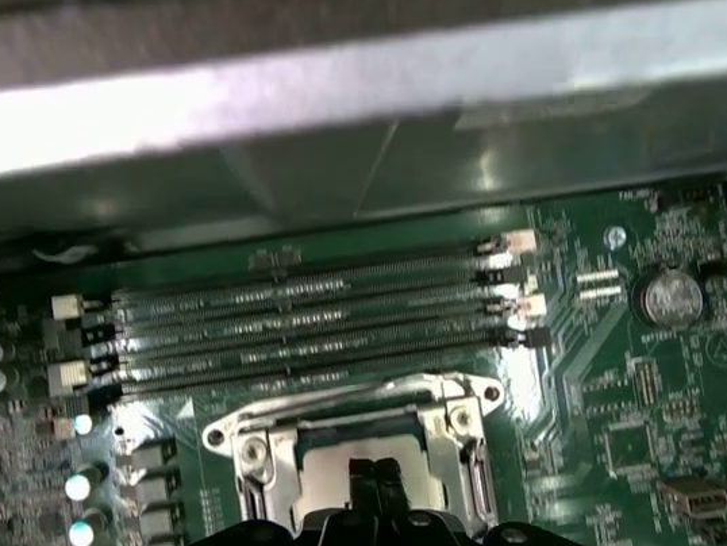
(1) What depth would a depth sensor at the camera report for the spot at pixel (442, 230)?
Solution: 0.185 meters from the camera.
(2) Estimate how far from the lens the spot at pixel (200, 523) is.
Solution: Roughly 0.176 meters from the viewpoint.
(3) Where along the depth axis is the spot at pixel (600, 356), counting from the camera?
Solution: That's 0.190 meters.
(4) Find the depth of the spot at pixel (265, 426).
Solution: It's roughly 0.176 meters from the lens.
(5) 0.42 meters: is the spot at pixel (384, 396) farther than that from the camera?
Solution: Nope
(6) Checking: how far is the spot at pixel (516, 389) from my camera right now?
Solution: Around 0.187 meters.
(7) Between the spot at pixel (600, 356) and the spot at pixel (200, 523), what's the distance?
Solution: Roughly 0.148 meters in a straight line.
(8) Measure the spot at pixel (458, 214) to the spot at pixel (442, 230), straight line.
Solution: About 0.008 meters.
